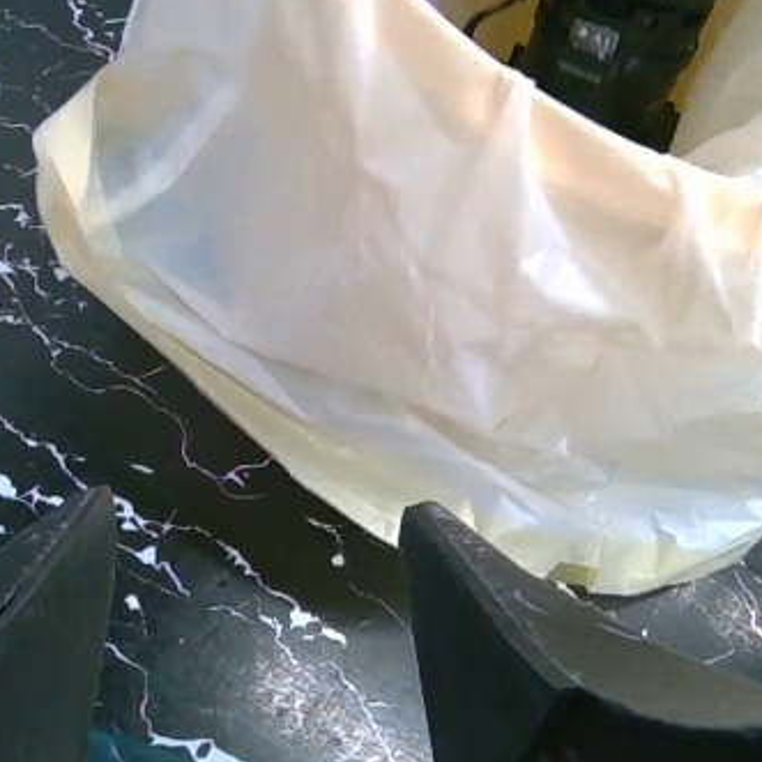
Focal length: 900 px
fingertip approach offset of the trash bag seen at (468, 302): 3 inches
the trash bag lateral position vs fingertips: right by 2 inches
